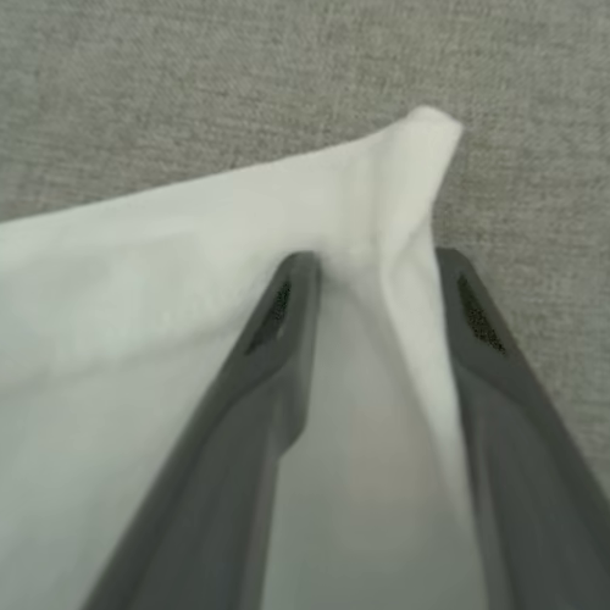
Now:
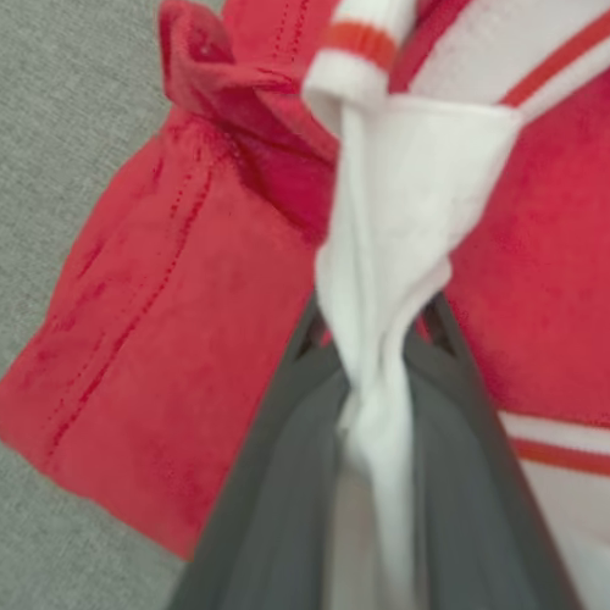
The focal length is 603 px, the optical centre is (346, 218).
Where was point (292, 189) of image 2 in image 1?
out of view
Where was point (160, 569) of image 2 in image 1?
out of view
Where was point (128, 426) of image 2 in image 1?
out of view
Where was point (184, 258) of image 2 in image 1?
out of view
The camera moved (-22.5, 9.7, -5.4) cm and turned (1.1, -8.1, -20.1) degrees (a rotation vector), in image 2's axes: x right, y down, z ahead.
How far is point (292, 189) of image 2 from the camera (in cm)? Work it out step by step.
In image 1: out of view, so can't triangulate
Depth by eye ≈ 14.7 cm
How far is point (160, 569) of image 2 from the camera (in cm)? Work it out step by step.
In image 1: out of view, so can't triangulate
Depth by eye ≈ 15.2 cm
